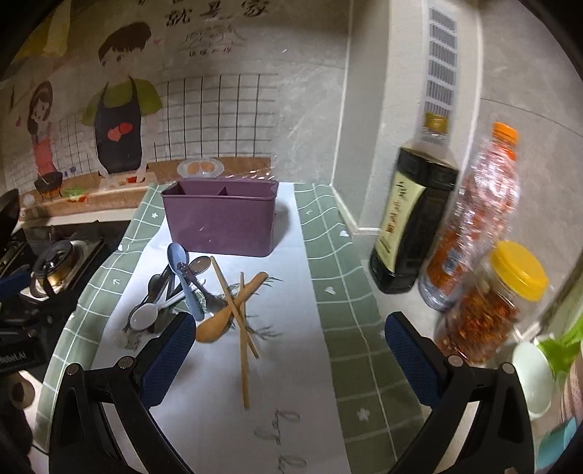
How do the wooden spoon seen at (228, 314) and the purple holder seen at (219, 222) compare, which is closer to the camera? wooden spoon
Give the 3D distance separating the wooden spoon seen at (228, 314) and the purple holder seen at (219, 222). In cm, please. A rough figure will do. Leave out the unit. 14
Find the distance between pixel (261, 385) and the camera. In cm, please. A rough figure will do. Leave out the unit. 20
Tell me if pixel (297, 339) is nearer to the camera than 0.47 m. yes
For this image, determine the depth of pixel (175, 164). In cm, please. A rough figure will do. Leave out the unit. 46
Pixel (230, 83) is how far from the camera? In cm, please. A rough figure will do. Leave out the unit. 36
